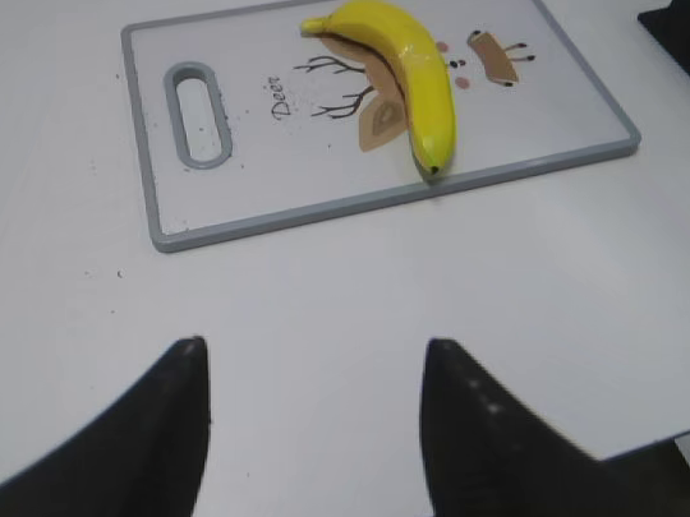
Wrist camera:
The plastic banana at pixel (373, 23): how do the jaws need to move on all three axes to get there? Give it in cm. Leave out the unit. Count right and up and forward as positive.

(4.7, 4.4, 40.2)

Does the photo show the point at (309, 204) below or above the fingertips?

above

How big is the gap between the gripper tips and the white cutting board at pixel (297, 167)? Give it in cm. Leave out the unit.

32.6

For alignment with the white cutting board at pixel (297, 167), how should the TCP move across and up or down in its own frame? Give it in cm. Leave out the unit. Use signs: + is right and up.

(-1.0, -4.7)

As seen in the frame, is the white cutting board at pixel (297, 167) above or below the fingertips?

above

